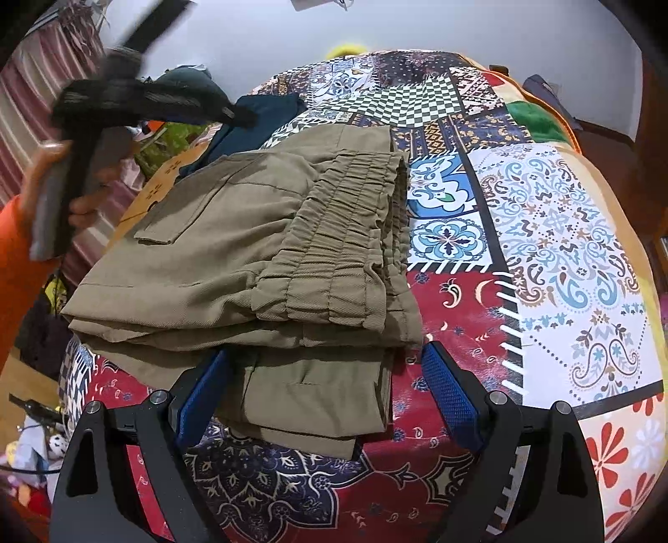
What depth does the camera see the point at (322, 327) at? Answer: 10.9 cm
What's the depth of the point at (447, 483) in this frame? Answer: 7.4 cm
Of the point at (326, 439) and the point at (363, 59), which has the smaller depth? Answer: The point at (326, 439)
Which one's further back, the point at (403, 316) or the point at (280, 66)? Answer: The point at (280, 66)
